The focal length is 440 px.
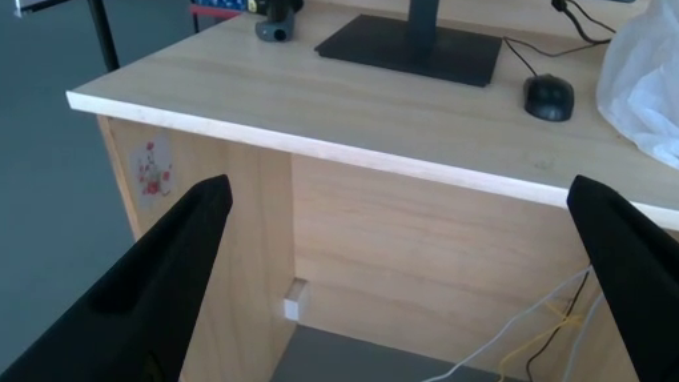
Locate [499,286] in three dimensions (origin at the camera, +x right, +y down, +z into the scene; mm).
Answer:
(372, 225, 989)

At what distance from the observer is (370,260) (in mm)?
1057

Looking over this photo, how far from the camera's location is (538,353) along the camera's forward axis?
1047mm

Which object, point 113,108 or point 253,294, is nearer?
point 113,108

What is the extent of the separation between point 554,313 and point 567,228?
0.24m

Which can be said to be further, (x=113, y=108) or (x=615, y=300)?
(x=113, y=108)

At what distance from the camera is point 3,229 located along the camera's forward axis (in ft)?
5.50

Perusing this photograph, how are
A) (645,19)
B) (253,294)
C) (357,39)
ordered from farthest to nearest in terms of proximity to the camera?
(253,294) → (357,39) → (645,19)

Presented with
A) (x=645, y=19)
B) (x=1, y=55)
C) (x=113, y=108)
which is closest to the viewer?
(x=113, y=108)

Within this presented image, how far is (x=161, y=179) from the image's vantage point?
0.58 m

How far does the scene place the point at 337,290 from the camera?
115.3 cm

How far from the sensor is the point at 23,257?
1.56 m

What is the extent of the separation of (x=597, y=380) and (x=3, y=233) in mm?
1928

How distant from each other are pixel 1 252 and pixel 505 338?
5.493ft

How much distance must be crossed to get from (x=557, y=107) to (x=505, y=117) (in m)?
0.06

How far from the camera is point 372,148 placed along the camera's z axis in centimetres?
38.3

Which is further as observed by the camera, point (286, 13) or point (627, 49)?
point (286, 13)

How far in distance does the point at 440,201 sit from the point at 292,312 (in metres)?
0.51

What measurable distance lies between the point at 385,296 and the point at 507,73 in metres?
0.70

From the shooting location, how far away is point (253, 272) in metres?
0.92

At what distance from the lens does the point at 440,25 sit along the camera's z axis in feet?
2.33

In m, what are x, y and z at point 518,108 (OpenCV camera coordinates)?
(0.196, -0.090, 0.473)

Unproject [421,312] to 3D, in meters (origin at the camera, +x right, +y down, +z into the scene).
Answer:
(0.210, 0.314, 1.106)
